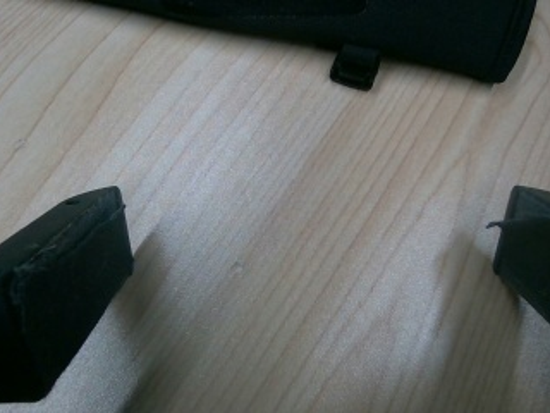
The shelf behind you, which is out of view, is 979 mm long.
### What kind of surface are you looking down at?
It is a light-coloured surface with a wood grain pattern.

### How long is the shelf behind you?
The shelf behind me is 979 mm long.

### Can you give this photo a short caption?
Gripper fingers near a black object with a small loop

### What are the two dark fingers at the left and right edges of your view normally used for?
Gripping and picking up objects

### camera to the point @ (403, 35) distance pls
0.113 metres

